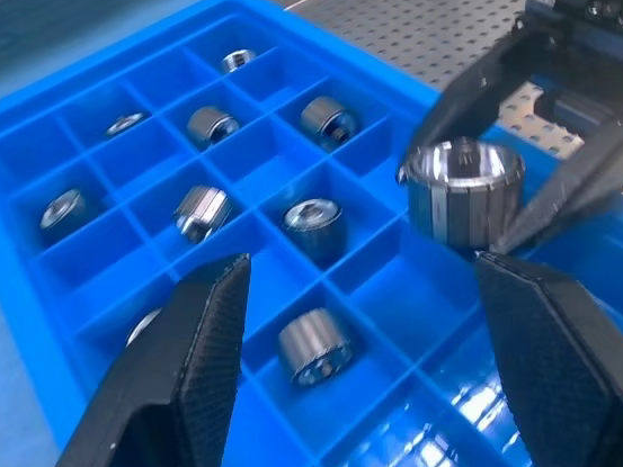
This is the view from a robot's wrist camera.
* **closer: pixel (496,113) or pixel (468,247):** pixel (468,247)
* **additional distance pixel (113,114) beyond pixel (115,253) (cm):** 5.7
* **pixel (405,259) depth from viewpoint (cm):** 23.1
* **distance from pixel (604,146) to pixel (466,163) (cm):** 4.0
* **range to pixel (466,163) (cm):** 14.2
